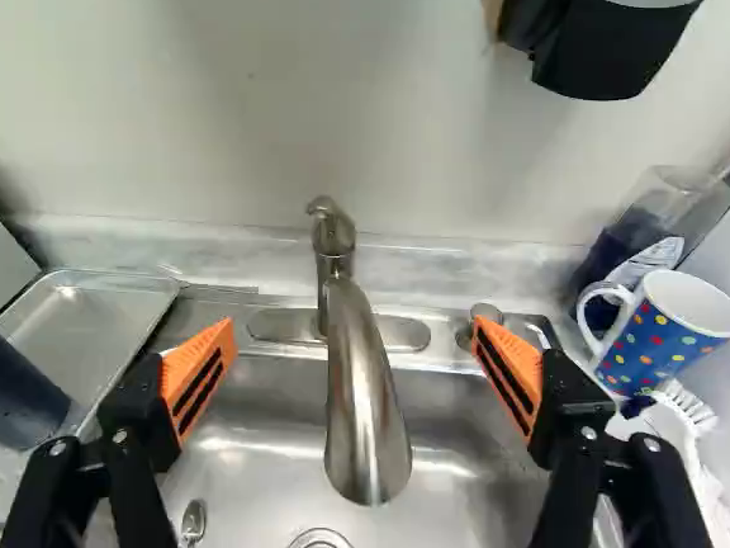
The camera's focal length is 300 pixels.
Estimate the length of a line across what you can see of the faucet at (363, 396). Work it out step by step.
Actual span ≈ 22.9 cm
Edges: (351, 220), (371, 504)
Span in the image = √((371 − 351)² + (504 − 220)²) = 285 px
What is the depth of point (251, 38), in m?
0.30
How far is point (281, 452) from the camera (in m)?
0.49
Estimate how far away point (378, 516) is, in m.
0.44
